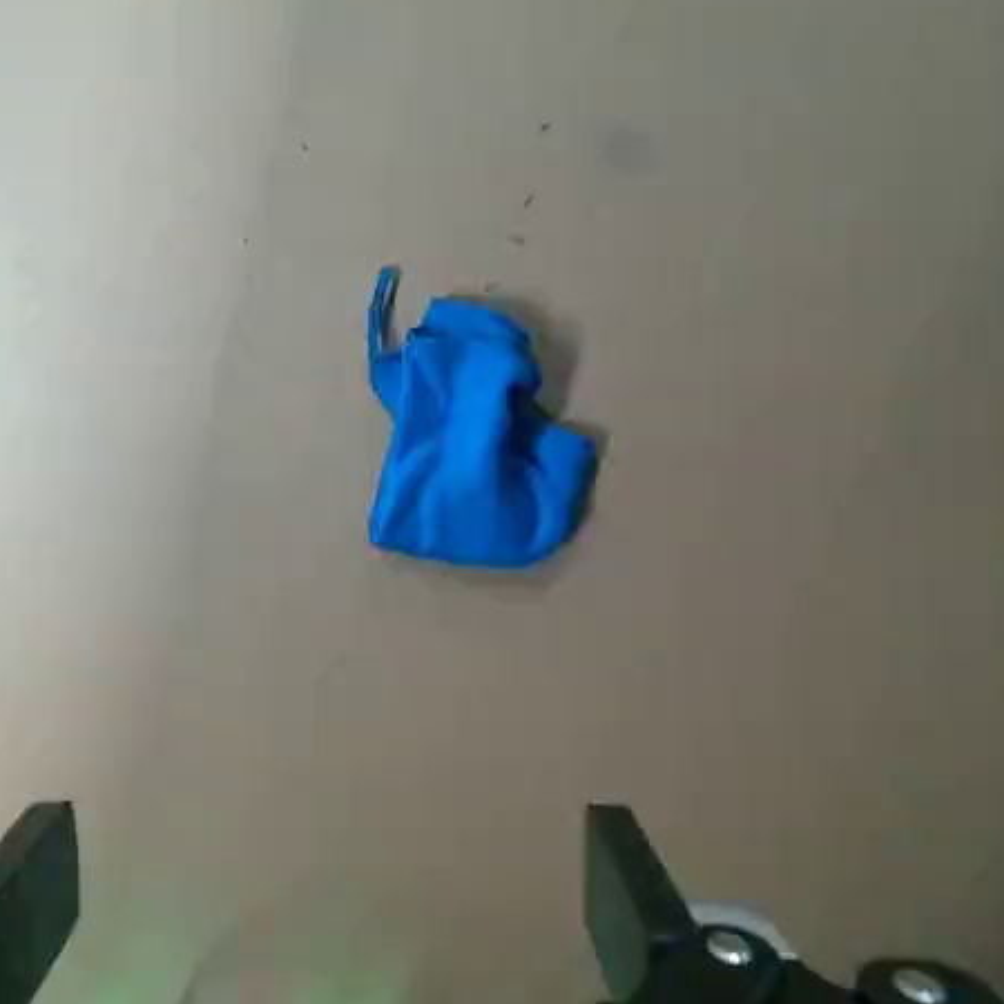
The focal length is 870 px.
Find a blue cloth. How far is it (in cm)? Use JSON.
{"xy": [483, 483], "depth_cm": 46.2}
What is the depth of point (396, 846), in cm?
58.3
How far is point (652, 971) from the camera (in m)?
0.10
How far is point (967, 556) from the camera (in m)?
0.50
